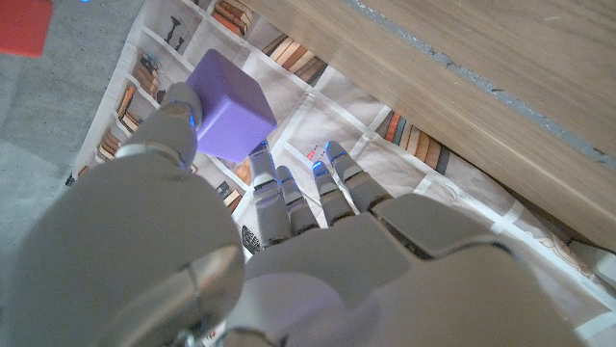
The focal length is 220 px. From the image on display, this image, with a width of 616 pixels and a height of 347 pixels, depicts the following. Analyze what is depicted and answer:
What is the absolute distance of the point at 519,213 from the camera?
1.397ft

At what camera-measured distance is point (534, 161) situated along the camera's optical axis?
311 millimetres

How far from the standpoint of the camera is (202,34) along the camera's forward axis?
67.3cm

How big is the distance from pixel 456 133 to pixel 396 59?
180 mm

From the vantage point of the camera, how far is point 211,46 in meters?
0.661

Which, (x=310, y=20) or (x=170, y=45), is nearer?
(x=310, y=20)

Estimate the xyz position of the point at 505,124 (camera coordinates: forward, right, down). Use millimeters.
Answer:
(288, 270, -66)

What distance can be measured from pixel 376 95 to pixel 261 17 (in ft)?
1.268

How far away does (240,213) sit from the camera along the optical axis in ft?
2.052

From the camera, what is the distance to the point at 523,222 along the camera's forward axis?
422 millimetres

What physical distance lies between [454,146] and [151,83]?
0.901 m

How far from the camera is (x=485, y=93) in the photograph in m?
0.264

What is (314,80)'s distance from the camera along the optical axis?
571 millimetres

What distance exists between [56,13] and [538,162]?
3.648ft

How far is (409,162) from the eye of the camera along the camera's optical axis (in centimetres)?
49.6

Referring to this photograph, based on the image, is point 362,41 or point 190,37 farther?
point 190,37

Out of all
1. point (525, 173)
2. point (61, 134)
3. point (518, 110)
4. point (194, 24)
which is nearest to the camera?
point (518, 110)

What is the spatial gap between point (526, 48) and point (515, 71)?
0.102 feet

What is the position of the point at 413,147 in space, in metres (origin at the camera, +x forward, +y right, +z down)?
(0.497, 0.254, -0.065)

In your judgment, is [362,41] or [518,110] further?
[362,41]

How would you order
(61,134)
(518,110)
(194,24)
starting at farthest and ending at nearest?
(61,134)
(194,24)
(518,110)

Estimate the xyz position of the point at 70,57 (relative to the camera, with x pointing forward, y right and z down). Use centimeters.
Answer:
(65.8, -70.8, -33.9)

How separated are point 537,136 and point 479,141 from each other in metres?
0.103
